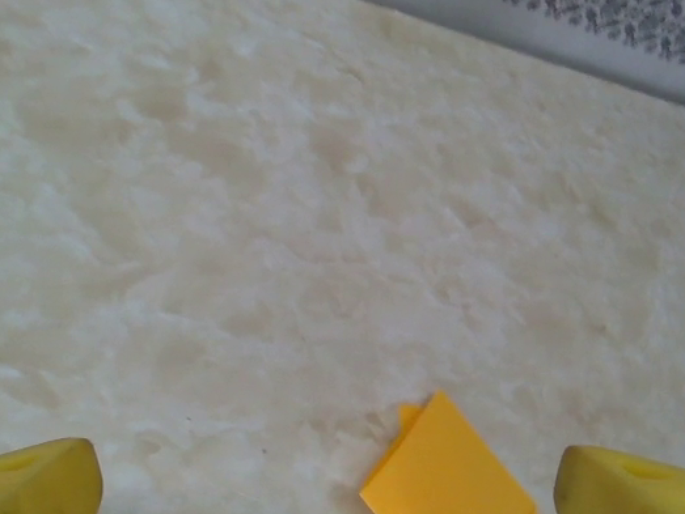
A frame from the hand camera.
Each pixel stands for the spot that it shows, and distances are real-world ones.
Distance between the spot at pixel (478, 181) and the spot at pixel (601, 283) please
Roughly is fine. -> approx. 143 millimetres
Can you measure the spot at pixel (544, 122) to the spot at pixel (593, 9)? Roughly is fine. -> approx. 158 millimetres
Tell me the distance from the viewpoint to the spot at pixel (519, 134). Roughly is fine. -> approx. 527 millimetres
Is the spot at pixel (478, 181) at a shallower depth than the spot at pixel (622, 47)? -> yep
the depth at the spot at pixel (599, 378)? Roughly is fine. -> approx. 406 millimetres
